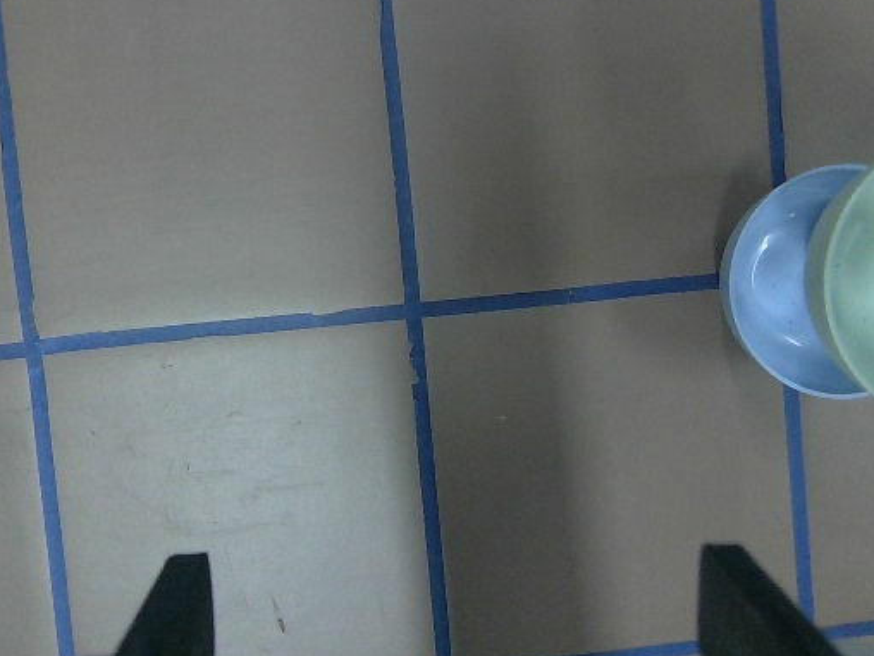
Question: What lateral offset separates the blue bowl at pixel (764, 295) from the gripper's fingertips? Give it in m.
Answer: right by 0.219

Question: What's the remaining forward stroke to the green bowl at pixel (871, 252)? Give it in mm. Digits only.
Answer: 325

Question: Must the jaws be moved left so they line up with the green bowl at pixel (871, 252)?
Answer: No.

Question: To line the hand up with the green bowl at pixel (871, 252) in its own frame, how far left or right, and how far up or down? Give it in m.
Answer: right by 0.274; up by 0.038

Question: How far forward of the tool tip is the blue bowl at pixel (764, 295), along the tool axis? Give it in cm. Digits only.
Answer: 34.1

